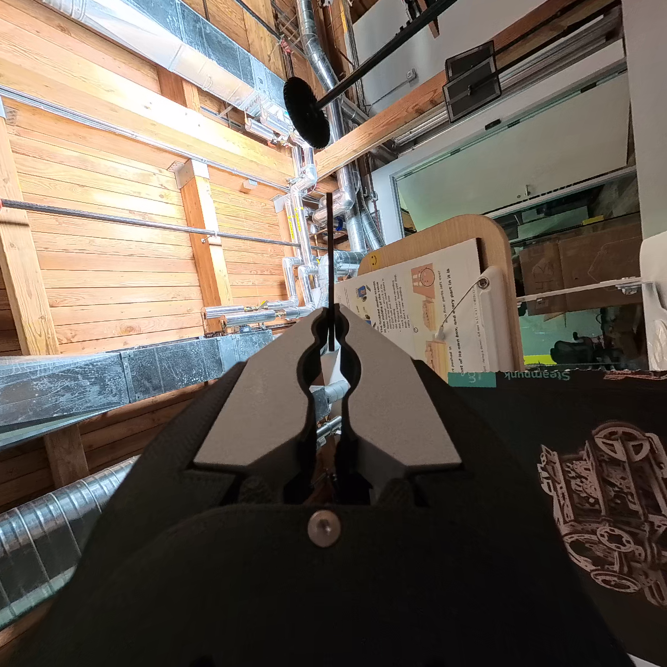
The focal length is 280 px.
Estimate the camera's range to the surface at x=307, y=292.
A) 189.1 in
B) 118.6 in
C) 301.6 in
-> B
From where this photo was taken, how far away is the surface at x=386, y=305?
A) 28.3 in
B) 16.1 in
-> B
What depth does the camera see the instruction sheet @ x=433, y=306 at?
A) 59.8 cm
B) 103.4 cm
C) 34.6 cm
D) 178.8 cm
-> C
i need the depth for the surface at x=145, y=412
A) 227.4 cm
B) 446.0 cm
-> A
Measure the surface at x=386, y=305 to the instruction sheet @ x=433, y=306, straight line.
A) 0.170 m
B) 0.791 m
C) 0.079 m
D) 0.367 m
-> C
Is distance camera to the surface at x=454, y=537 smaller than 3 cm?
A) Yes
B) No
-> B
